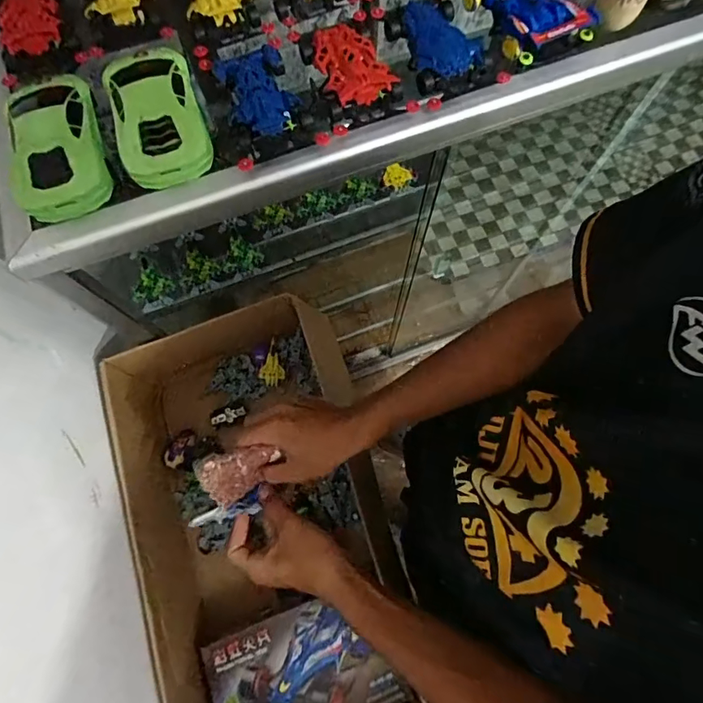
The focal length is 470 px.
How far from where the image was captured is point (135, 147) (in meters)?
0.39

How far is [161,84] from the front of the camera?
0.40 m

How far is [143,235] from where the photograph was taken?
0.43m

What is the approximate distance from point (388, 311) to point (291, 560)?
975 mm

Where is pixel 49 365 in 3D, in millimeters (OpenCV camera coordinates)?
(-348, 12, 538)

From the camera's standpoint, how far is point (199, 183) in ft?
1.37

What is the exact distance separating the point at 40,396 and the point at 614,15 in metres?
0.72

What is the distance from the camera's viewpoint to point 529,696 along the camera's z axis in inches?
14.86

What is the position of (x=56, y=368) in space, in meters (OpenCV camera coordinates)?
(-0.346, 0.016, 0.547)

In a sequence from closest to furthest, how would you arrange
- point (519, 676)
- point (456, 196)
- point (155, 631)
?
1. point (519, 676)
2. point (155, 631)
3. point (456, 196)

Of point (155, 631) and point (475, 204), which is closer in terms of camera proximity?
point (155, 631)

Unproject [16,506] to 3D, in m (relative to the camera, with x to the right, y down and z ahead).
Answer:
(-0.309, 0.139, 0.446)

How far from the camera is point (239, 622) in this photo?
734mm

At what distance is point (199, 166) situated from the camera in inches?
16.03

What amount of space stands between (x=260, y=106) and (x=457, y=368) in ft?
1.01

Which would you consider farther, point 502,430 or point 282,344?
point 282,344

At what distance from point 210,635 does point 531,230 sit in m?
1.47

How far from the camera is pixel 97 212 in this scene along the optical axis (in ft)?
1.35

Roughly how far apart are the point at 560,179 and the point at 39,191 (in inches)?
66.90

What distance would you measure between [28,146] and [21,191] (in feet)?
0.14

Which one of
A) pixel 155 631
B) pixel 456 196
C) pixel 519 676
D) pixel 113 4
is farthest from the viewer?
pixel 456 196

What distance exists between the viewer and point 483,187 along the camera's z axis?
1608 millimetres

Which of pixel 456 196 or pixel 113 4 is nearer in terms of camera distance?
pixel 113 4
